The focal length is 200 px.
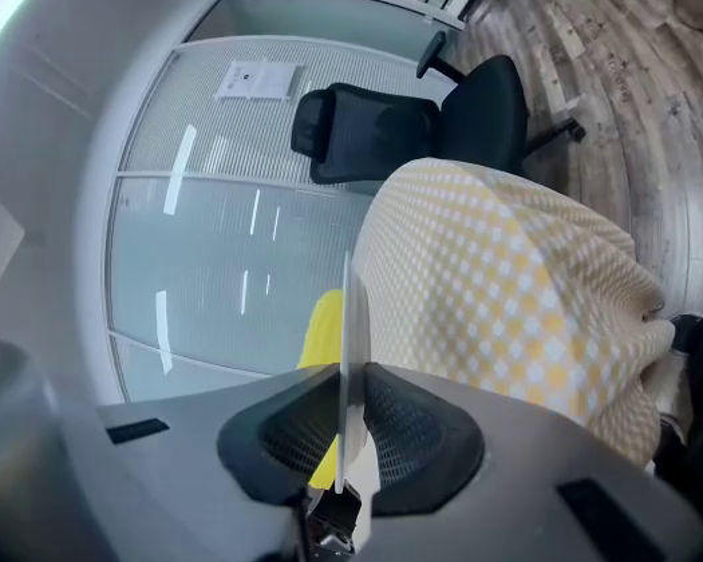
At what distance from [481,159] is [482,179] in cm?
53.9

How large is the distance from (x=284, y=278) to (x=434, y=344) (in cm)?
94.2

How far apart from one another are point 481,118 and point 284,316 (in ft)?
4.032

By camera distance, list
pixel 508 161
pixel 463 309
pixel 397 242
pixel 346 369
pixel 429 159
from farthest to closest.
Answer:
pixel 508 161
pixel 397 242
pixel 429 159
pixel 463 309
pixel 346 369

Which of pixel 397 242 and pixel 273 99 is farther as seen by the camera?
pixel 273 99

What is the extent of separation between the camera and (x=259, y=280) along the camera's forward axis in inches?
40.05

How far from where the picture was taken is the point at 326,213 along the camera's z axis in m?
1.017

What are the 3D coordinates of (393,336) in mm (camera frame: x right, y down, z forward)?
(68, 91, 324)

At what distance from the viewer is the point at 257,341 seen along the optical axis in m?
1.062

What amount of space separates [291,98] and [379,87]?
0.549 meters

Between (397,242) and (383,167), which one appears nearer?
(397,242)

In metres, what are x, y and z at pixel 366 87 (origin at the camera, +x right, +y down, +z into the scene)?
(0.090, -1.176, 0.927)

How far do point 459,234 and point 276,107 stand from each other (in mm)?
1291

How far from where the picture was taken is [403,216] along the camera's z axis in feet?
1.124

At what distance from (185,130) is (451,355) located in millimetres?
1597

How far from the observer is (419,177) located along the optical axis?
0.287 meters

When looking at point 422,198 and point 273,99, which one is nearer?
point 422,198

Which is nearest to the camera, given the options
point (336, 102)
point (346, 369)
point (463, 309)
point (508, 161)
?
point (346, 369)

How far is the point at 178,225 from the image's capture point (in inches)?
35.79

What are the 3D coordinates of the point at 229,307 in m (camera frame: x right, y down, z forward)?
(-0.665, 0.150, 1.014)

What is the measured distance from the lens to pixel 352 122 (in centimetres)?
76.4

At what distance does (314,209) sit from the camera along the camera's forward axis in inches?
39.64

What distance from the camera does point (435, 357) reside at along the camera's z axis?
200mm
